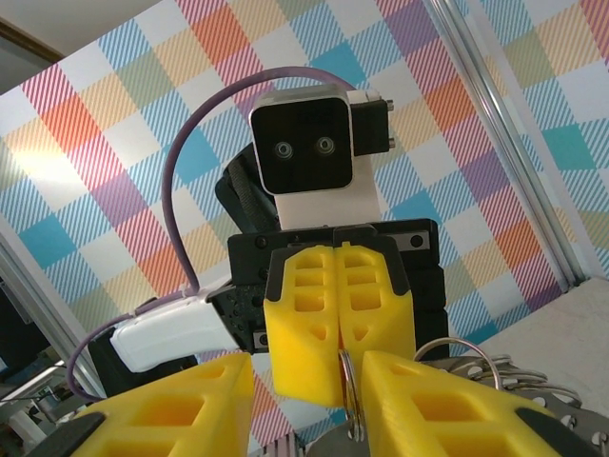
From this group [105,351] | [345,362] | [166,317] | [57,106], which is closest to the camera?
[345,362]

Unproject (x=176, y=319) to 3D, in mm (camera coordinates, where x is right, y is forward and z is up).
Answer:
(-114, 344, -83)

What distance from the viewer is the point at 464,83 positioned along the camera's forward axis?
0.783m

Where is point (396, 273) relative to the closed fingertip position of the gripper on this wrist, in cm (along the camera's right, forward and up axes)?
(3.3, 4.3, 1.9)

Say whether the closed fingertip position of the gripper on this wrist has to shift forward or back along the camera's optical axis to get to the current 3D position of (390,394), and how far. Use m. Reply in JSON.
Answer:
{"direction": "back", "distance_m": 0.024}

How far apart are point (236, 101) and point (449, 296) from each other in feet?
2.064

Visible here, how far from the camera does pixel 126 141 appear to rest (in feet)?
2.480

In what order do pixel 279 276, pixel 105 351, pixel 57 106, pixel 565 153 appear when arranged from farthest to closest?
pixel 57 106 → pixel 565 153 → pixel 105 351 → pixel 279 276

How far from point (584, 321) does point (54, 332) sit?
41.07 inches

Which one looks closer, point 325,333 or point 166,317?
point 325,333

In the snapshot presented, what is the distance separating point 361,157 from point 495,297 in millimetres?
816

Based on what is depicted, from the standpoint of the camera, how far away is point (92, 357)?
1.320ft

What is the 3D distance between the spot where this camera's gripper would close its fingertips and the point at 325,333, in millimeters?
23

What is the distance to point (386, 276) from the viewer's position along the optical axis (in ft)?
0.439

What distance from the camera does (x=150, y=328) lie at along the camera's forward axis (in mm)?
366

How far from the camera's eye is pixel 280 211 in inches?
7.61

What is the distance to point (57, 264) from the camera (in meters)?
0.777

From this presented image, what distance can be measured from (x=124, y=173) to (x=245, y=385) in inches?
30.60

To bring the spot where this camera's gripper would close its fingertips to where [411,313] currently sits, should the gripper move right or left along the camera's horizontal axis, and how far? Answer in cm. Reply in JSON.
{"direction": "right", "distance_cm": 3.4}

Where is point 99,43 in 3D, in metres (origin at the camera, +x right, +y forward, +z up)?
(-0.395, 0.729, 0.367)

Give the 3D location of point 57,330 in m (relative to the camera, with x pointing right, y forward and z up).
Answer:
(-0.503, 0.769, -0.210)

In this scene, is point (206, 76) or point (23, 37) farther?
point (23, 37)

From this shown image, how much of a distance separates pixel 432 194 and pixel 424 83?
23.4 centimetres

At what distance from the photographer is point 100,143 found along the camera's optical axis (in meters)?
0.753

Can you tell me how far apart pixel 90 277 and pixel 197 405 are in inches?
32.73

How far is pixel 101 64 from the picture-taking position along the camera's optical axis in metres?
0.734

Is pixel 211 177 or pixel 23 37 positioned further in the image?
pixel 23 37
